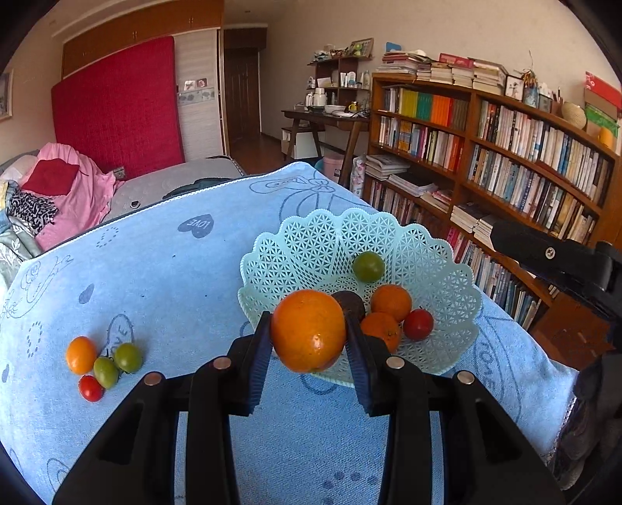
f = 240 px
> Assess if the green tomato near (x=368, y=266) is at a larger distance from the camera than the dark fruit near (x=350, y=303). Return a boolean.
true
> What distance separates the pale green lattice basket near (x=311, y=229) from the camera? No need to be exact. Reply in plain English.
It's about 28 centimetres away.
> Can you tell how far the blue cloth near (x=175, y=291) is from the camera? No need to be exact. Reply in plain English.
That's 25 centimetres.
